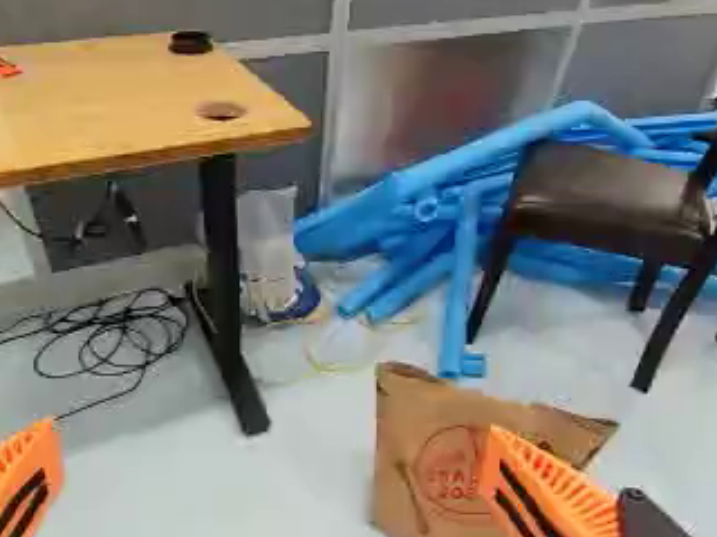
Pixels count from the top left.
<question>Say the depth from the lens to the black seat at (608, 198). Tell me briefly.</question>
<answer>1.34 metres, roughly.</answer>
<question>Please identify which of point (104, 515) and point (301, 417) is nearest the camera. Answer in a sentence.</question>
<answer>Point (104, 515) is closer to the camera.</answer>
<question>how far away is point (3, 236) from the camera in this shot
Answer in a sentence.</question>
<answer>I'd estimate 1.26 metres.</answer>
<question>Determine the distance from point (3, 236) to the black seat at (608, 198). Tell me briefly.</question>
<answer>Close to 1.46 metres.</answer>
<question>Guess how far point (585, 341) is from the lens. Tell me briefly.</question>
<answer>Maybe 1.61 metres.</answer>
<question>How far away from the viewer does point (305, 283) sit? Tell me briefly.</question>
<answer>1.52 metres from the camera.</answer>
